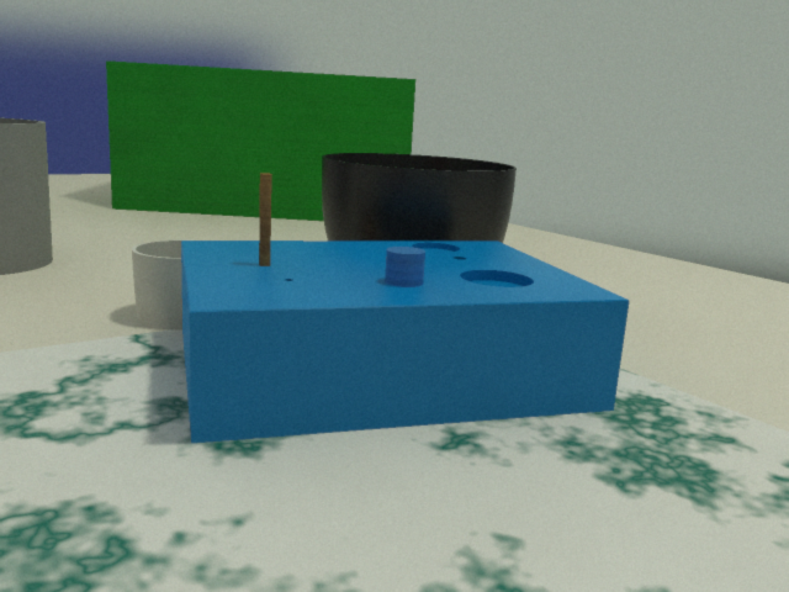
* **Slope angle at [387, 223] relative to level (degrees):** 84
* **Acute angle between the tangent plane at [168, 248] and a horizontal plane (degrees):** 89
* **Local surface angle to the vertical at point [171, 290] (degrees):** 2
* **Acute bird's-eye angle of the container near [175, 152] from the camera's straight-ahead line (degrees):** 90
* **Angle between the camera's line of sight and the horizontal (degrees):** 15
